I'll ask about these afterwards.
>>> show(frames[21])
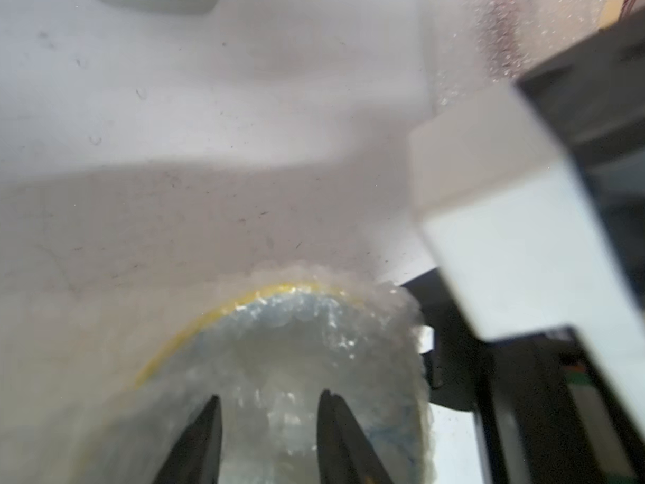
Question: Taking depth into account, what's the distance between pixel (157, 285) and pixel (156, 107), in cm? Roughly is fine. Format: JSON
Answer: {"answer_cm": 6}

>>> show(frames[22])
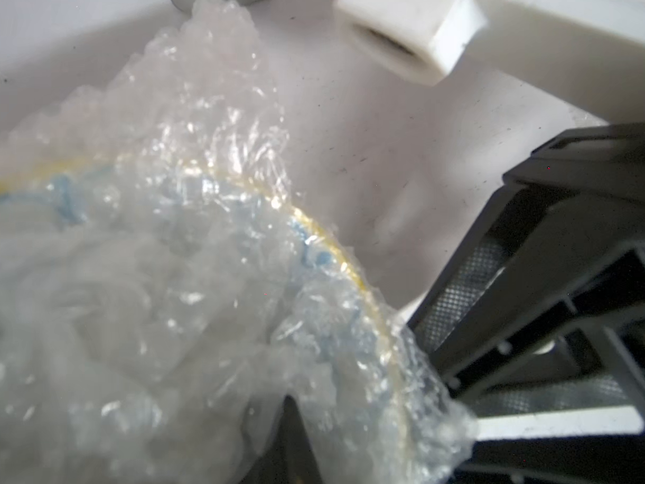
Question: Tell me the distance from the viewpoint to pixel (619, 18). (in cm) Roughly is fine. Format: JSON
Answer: {"answer_cm": 7}

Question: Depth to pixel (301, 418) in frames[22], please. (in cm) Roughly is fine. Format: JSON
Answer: {"answer_cm": 9}

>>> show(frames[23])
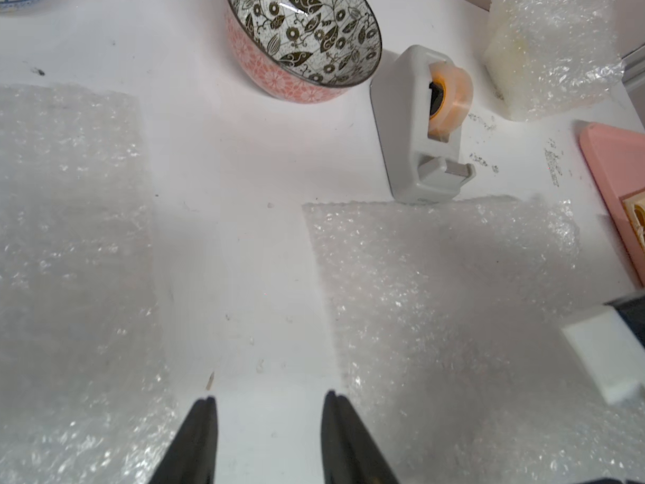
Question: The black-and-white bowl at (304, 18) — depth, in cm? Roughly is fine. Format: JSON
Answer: {"answer_cm": 27}

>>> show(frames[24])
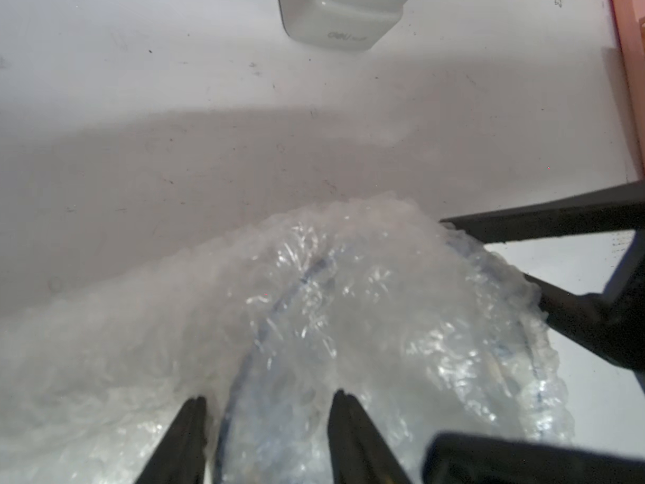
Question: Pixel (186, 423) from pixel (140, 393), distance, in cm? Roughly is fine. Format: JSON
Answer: {"answer_cm": 5}

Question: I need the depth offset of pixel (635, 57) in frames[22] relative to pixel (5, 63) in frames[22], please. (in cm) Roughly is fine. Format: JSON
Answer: {"answer_cm": -3}

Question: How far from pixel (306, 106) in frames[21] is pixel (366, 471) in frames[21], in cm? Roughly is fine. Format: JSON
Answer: {"answer_cm": 14}

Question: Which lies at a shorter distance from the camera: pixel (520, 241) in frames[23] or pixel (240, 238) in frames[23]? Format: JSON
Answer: {"answer": "pixel (240, 238) in frames[23]"}

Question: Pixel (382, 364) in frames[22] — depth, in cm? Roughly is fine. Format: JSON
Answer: {"answer_cm": 10}

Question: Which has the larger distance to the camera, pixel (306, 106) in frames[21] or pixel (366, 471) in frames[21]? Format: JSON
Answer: {"answer": "pixel (306, 106) in frames[21]"}

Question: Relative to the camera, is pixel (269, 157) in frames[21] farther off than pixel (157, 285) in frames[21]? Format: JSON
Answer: {"answer": true}

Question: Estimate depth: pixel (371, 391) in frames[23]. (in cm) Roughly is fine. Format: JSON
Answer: {"answer_cm": 23}

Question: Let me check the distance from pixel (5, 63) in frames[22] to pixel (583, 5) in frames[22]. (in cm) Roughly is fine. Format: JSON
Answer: {"answer_cm": 16}

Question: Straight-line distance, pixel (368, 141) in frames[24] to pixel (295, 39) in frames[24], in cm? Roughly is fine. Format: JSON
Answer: {"answer_cm": 6}

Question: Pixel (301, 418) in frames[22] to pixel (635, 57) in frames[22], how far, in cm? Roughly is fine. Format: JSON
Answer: {"answer_cm": 10}

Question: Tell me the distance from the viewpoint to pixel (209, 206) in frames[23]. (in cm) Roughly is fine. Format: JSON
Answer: {"answer_cm": 21}

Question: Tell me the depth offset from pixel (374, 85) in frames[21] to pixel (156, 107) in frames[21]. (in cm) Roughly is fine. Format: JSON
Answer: {"answer_cm": -8}

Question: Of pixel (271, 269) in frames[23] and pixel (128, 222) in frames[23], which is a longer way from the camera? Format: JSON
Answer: {"answer": "pixel (271, 269) in frames[23]"}

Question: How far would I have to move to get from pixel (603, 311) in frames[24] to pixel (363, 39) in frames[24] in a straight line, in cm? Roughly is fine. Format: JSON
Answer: {"answer_cm": 14}

